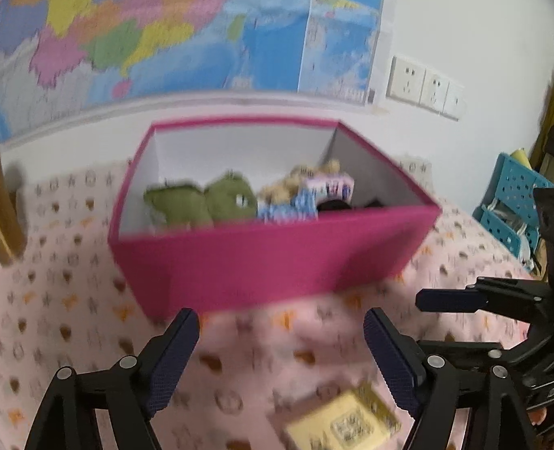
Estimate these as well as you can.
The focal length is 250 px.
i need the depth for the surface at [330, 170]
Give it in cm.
It's about 35 centimeters away.
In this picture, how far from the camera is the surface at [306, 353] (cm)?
About 19 centimeters.
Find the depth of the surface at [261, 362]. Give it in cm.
Roughly 18 centimeters from the viewpoint.
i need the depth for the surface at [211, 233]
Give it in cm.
Maybe 15 centimeters.
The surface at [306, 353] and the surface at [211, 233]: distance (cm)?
Roughly 13 centimeters in a straight line.
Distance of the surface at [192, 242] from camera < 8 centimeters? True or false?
False.
